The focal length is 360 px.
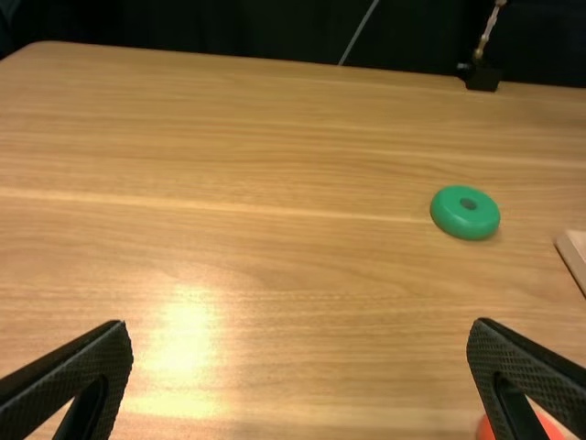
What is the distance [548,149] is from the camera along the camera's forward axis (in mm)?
430

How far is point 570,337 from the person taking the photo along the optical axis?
0.241 meters

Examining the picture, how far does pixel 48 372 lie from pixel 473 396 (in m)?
0.221

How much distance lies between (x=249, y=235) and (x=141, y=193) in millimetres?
107

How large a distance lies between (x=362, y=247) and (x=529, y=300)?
0.420 ft

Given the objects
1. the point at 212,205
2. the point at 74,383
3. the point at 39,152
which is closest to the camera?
the point at 74,383

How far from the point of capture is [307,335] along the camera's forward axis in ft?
0.749

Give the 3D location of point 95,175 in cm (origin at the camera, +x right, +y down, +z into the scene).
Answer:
(-18.4, -3.9, 32.7)

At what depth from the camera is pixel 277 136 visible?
0.401 metres

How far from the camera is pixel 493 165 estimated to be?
1.292 ft

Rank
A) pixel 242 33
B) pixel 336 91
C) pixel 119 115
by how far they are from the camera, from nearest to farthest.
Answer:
pixel 119 115 < pixel 336 91 < pixel 242 33

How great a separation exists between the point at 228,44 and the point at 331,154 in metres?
0.443

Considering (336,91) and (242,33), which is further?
(242,33)

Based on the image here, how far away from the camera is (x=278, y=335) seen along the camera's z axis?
22.6 cm

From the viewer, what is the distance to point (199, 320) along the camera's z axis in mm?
230

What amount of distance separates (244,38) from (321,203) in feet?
1.653

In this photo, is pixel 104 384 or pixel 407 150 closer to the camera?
pixel 104 384

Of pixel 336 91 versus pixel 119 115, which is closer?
pixel 119 115

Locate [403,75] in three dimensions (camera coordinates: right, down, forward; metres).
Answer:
(0.171, -0.227, 0.567)

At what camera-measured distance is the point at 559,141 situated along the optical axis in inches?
17.65

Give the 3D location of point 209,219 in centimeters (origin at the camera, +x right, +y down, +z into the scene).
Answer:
(-7.2, 0.1, 29.7)

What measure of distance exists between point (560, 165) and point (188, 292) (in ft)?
1.393

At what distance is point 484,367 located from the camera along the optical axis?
7.4 cm
